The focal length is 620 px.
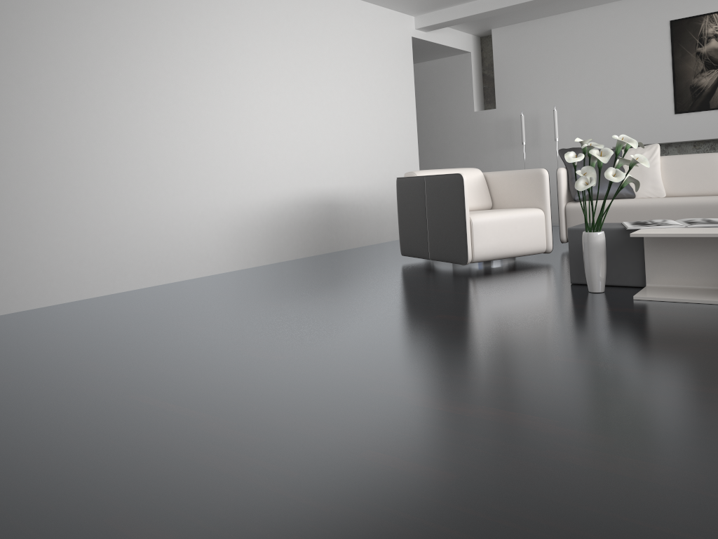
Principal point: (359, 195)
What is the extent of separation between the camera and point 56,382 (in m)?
2.17

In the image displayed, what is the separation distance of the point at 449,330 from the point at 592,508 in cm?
141

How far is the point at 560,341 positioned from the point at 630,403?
642 mm

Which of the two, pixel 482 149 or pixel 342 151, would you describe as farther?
pixel 482 149

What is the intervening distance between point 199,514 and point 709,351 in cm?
172

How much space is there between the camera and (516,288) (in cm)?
342

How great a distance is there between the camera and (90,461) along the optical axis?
4.90ft

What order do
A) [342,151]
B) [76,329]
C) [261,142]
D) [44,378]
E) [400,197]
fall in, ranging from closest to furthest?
[44,378]
[76,329]
[400,197]
[261,142]
[342,151]

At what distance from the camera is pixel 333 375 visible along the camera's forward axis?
80.7 inches

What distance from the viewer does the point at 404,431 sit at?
156 centimetres

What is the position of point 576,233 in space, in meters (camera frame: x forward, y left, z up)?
(3.40, -1.20, -0.21)

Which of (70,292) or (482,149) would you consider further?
(482,149)

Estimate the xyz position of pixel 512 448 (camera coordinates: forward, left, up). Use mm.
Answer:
(1426, -354, -583)

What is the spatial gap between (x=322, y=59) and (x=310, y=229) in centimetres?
161

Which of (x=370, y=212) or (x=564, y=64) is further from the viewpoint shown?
(x=564, y=64)

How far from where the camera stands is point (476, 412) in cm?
166

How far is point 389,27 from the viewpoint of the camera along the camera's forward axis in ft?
21.9

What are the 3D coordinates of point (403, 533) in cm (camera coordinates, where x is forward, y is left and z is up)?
(111, -8, -61)

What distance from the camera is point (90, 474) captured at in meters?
1.43

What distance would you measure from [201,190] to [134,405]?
2.93 metres

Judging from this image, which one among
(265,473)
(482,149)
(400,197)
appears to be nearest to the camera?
(265,473)

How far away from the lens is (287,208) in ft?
17.7

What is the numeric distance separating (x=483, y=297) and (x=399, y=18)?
4.41m
